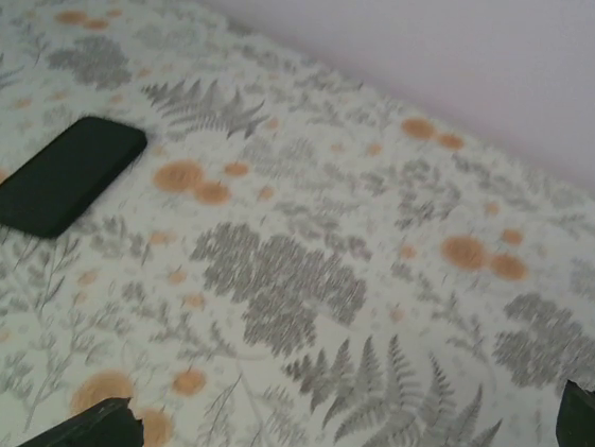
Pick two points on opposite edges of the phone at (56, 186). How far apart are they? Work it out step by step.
Physical size: about 14.7 cm
Edge pixels: (9, 226), (129, 126)
Size in the image = sqrt((129 - 9)^2 + (226 - 126)^2) = 156 px
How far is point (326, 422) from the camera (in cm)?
30.8
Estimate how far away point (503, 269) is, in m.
0.403
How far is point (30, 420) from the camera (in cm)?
29.1
